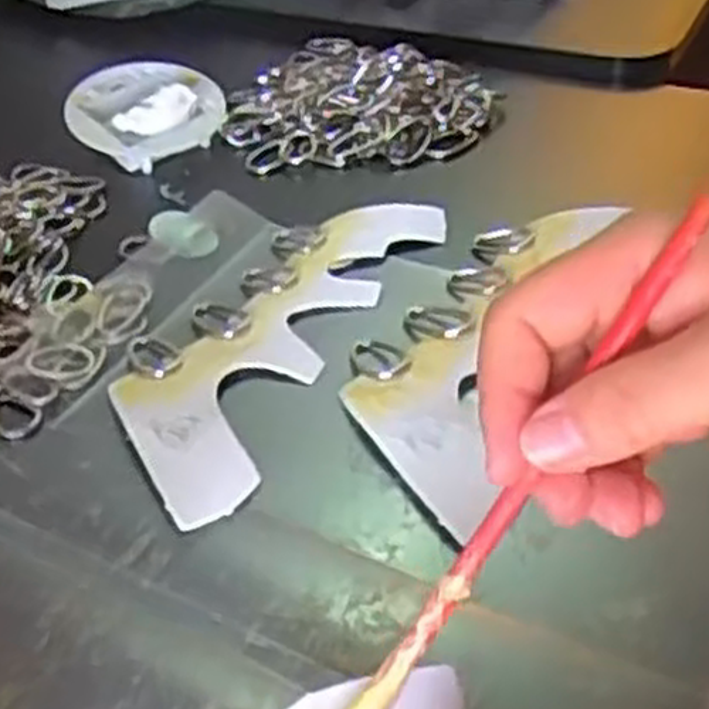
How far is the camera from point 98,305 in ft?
1.59

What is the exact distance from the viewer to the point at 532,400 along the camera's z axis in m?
0.28

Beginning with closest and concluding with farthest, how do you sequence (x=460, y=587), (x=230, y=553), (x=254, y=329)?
(x=460, y=587), (x=230, y=553), (x=254, y=329)

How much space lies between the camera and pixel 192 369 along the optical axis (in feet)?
1.49

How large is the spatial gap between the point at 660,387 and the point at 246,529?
0.18m

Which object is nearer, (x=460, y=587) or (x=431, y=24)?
(x=460, y=587)

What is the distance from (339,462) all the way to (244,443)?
3.7cm

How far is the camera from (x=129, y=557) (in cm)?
38.2

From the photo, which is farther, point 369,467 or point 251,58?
point 251,58

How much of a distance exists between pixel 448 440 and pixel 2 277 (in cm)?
24.1

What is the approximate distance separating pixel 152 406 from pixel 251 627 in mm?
112

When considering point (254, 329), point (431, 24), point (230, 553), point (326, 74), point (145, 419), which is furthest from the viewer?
point (431, 24)

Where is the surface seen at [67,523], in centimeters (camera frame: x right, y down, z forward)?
(-10.4, 6.2, 39.6)

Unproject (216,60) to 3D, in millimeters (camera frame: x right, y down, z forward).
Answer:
(-97, -206, 767)

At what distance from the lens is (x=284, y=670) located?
0.35 metres

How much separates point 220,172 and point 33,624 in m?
0.30

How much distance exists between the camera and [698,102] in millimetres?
635

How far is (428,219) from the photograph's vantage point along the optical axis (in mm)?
532

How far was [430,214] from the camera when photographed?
53.2cm

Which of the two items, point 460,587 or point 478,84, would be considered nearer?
point 460,587

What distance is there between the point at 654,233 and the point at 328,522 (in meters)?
0.17

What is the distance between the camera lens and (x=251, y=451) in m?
0.42

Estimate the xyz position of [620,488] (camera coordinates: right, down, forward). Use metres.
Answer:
(0.065, 0.033, 0.279)
